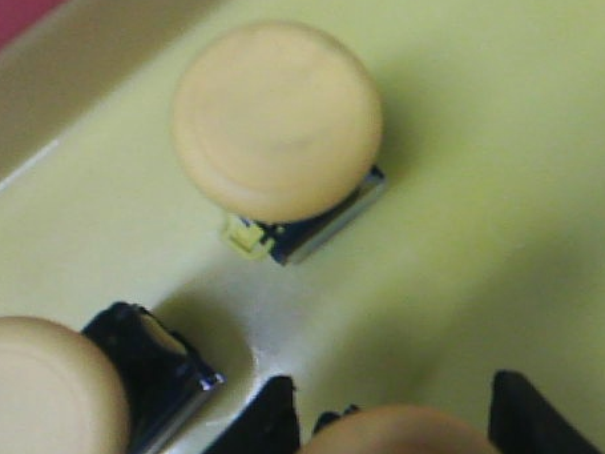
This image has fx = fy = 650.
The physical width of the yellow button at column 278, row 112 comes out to 4 centimetres.
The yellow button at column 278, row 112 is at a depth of 12 centimetres.
